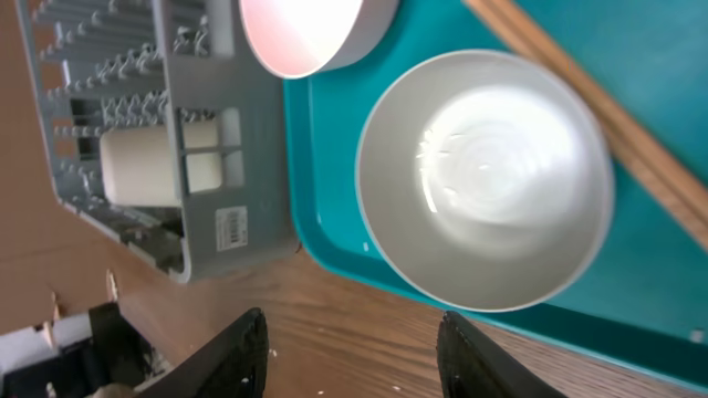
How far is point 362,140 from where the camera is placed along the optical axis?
19.7 centimetres

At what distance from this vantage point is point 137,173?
10.21 inches

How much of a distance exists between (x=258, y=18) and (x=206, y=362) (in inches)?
9.69

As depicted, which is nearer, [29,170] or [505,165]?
[505,165]

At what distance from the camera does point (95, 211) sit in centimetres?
47.0

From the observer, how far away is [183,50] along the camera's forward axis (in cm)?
24.5

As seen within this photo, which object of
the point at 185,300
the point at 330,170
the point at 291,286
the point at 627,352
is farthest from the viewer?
the point at 185,300

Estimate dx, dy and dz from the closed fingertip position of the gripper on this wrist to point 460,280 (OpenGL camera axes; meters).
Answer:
(0.060, -0.010, -0.101)

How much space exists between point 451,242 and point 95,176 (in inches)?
23.98

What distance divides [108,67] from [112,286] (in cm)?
50.6

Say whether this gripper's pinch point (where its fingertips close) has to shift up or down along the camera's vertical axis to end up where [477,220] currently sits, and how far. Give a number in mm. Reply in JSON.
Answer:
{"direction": "up", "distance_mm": 21}

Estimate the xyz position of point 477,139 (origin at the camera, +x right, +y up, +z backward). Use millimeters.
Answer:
(71, 32, -201)

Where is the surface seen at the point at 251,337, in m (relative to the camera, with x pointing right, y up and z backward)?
(-0.023, -0.032, -0.083)

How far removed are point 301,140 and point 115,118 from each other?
1.356ft

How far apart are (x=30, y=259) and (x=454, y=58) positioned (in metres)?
0.895

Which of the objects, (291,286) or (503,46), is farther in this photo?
(291,286)

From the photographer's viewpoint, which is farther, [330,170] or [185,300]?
[185,300]

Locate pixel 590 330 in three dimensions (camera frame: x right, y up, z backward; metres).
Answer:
(0.119, -0.066, -0.177)

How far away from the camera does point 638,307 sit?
0.550ft

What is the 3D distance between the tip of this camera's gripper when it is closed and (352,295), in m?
0.213

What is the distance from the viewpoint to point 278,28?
0.838 ft

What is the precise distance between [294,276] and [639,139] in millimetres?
287

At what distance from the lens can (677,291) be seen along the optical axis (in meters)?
0.157

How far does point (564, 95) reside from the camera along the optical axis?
5.67 inches

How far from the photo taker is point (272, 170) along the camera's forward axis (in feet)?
0.976

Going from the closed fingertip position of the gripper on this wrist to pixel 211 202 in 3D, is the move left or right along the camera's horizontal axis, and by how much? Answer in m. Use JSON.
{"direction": "left", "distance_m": 0.103}

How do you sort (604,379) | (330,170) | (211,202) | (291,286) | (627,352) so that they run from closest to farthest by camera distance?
(627,352), (604,379), (211,202), (330,170), (291,286)
